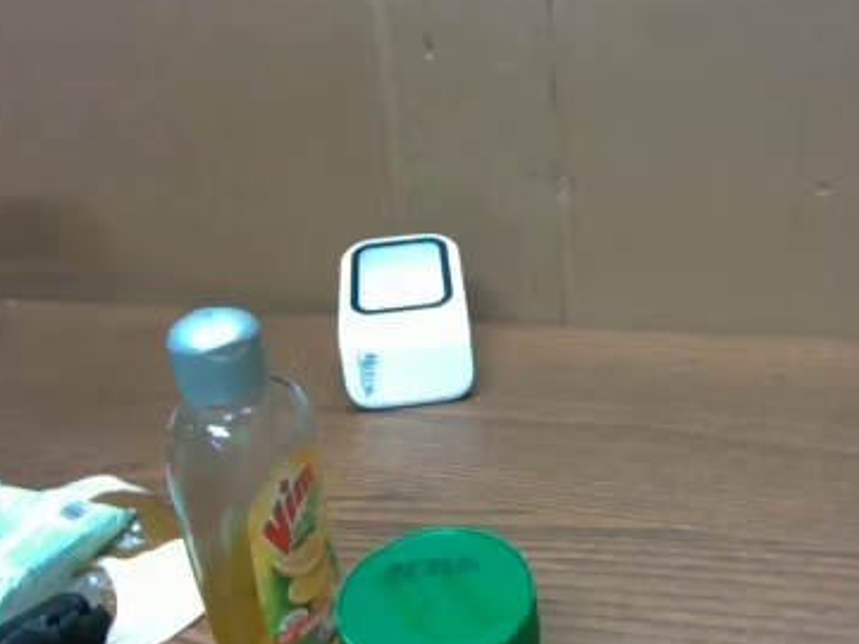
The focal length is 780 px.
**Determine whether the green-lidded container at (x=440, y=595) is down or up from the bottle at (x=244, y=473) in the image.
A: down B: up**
A

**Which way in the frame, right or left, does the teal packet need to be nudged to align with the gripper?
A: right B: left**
A

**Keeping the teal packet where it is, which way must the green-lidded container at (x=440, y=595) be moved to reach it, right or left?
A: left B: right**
A

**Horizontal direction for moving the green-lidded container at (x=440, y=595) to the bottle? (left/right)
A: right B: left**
B

